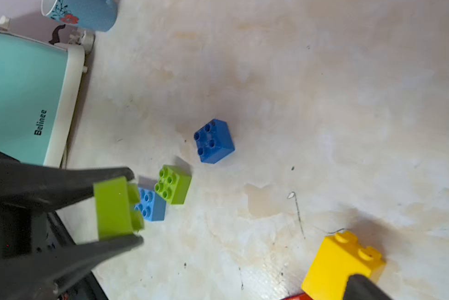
Q1. If a plan requires the yellow brick seen at [344, 258] to be right of the gripper in the camera view, is that requirement met?
A: yes B: no
A1. A

Q2. If a tracker's offset is estimated x minus true x (rightward positive), and it put the estimate on the yellow brick seen at [344, 258] when the truth was the blue brick seen at [212, 137], is the offset positive or negative?
A: negative B: positive
A2. B

Q3. Would it be incorrect to say the yellow brick seen at [344, 258] sits farther from the lens than the blue brick seen at [212, 137]?
A: yes B: no
A3. A

Q4. Suppose a cable pulls the blue brick seen at [212, 137] and the yellow brick seen at [344, 258] toward the lens at the same speed. Does the blue brick seen at [212, 137] arrive first?
A: yes B: no
A4. B

